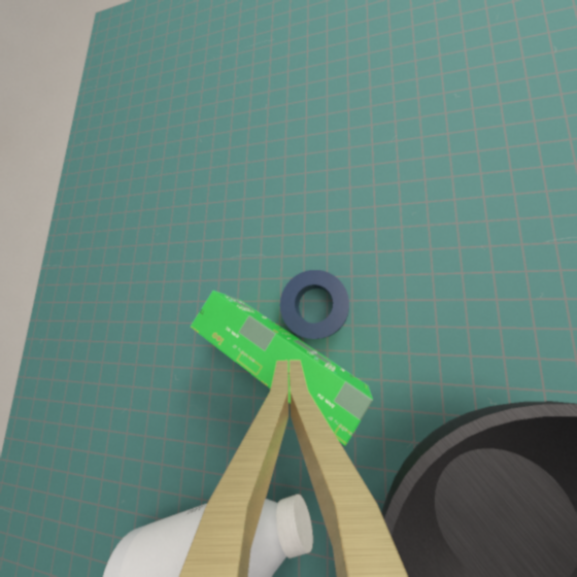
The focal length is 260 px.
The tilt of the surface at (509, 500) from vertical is 90°.
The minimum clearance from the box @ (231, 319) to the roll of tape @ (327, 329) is 0.5 centimeters.
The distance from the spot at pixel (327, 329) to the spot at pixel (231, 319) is 7.5 centimeters.
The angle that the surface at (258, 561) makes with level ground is 29°.
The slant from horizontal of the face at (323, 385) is 0°.
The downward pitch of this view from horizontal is 72°.
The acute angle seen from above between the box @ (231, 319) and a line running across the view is 33°.
